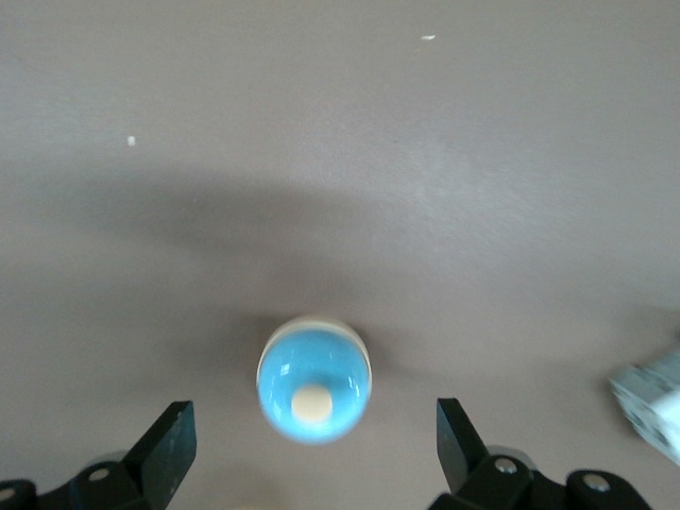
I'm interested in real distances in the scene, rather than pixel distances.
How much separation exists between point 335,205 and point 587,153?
138mm

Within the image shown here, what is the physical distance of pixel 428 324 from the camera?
0.755ft

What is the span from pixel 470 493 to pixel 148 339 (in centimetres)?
19.5

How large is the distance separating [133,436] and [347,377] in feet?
0.461

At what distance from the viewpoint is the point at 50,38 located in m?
0.208

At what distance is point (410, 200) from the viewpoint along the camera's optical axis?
0.221 meters

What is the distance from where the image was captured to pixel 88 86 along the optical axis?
21.1 cm

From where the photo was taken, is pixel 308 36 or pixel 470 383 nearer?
pixel 308 36

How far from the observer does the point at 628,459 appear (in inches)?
9.55

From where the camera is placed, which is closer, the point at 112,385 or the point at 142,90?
the point at 142,90

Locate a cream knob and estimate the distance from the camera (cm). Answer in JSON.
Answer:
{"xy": [311, 404], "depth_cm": 18.8}

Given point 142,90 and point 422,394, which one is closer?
point 142,90

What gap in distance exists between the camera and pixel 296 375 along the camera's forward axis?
0.188 m

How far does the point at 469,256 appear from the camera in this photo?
0.225m

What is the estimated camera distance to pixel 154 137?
8.47 inches

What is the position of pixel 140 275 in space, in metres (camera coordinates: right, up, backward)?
(-0.111, -0.010, -0.225)

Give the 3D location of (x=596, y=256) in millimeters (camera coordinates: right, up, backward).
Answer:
(141, 0, -226)
